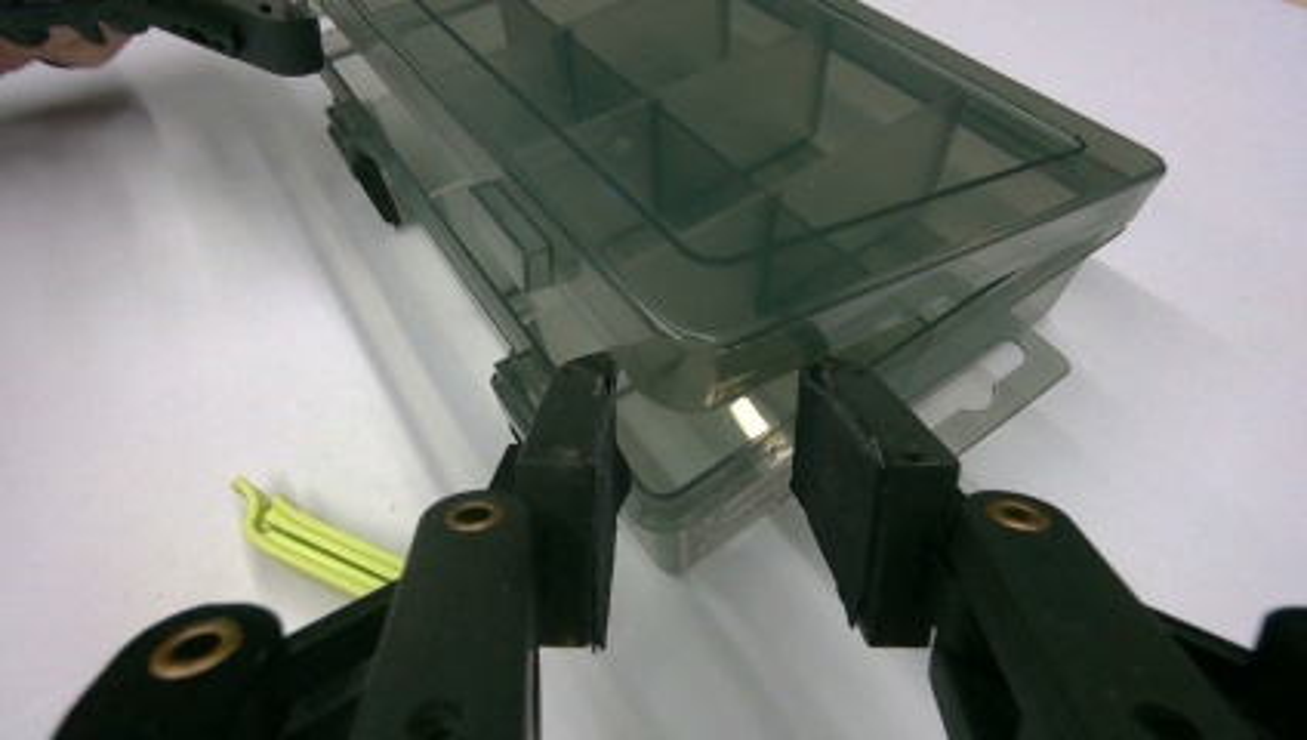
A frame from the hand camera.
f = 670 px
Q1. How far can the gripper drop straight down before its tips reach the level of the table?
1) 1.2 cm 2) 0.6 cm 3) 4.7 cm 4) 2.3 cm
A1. 3) 4.7 cm

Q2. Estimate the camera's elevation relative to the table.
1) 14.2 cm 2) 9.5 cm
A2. 1) 14.2 cm

